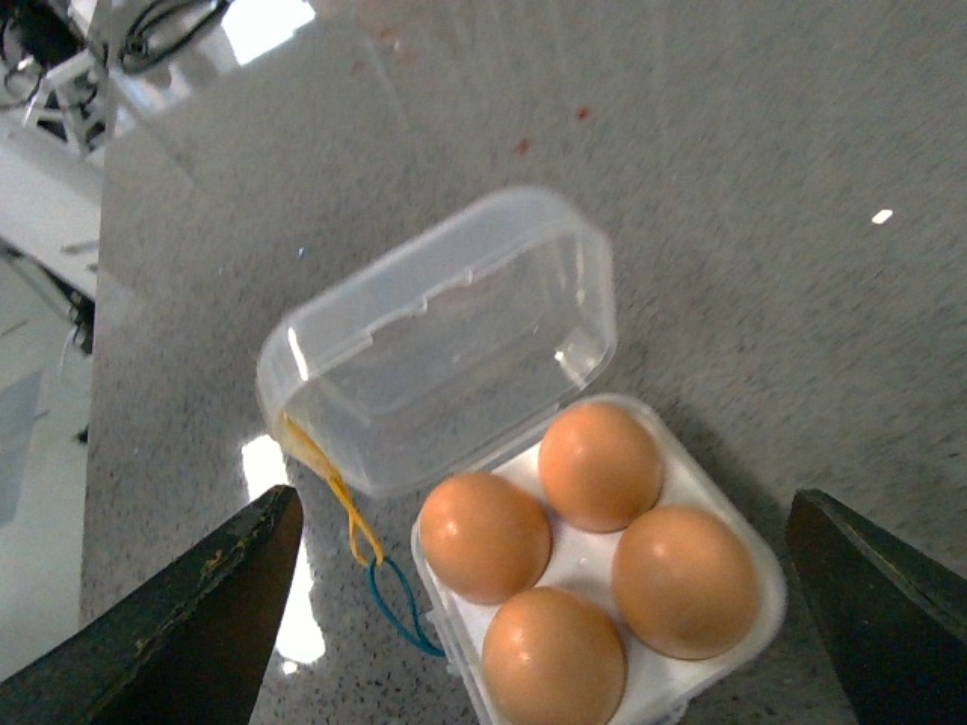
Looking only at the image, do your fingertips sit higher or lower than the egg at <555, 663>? Higher.
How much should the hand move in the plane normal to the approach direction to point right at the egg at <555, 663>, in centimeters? 1.1 centimeters right, 8.0 centimeters down.
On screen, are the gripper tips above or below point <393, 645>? Above.
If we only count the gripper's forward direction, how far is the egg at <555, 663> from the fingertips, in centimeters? 2.4 centimeters.
